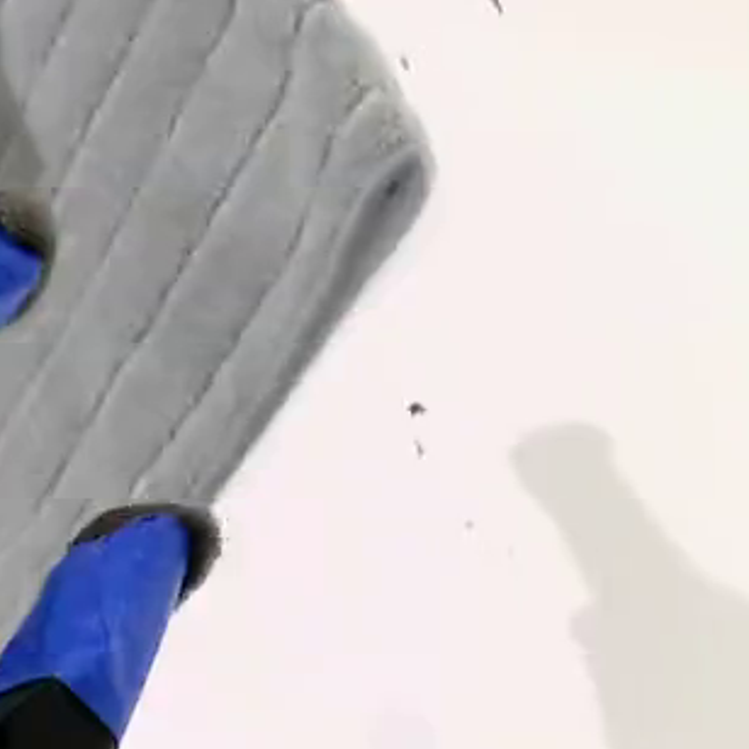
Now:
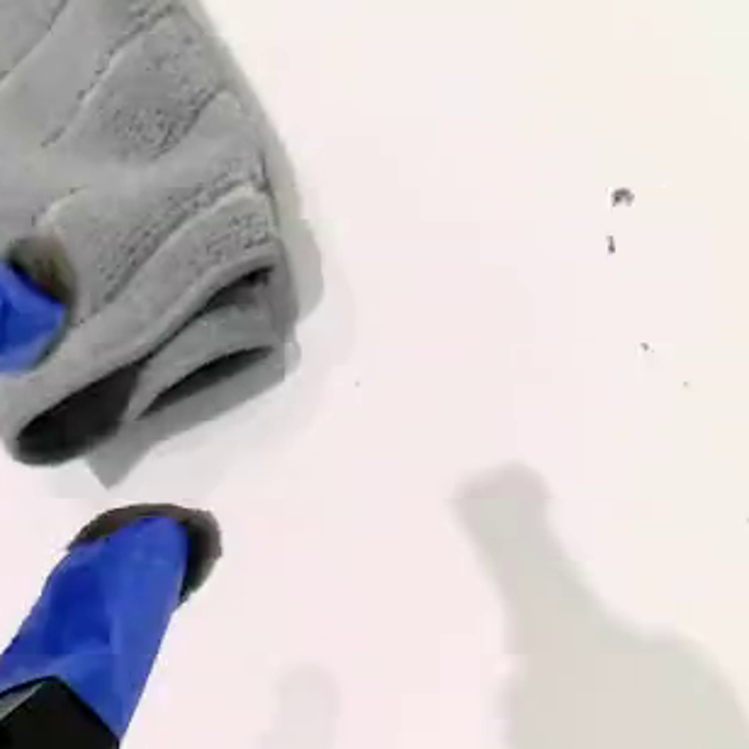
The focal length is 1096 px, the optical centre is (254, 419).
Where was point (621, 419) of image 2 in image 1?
[518, 634]
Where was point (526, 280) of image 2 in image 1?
[410, 527]
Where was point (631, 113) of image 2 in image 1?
[456, 376]
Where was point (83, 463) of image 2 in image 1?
out of view
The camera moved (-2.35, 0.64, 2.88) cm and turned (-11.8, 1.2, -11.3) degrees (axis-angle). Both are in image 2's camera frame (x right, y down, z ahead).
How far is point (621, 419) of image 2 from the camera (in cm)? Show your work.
Same point in image 1: (518, 634)
Lens distortion: small
Corrected for the turn = (518, 634) rotated by (11.8, -1.2, 11.3) degrees = (464, 450)
Shift in x = 464 - 621 = -157 px
Pixels from centre = 464 - 254 = 210 px
Depth = (focal length * move right - pixels from centre * move ahead) / shift = (1096 * (-2.35) - 210 * 2.88) / (-157) = (-2575.6 - 604.8) / (-157) = -3180.4 / (-157) = 20.3 cm
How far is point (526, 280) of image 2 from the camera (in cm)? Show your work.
Same point in image 1: (410, 527)
Lens distortion: small
Corrected for the turn = (410, 527) rotated by (11.8, -1.2, 11.3) degrees = (385, 328)
Shift in x = 385 - 526 = -141 px
Pixels from centre = 385 - 254 = 131 px
Depth = (focal length * move right - pixels from centre * move ahead) / shift = (1096 * (-2.35) - 131 * 2.88) / (-141) = (-2575.6 - 377.28) / (-141) = -2952.88 / (-141) = 20.9 cm
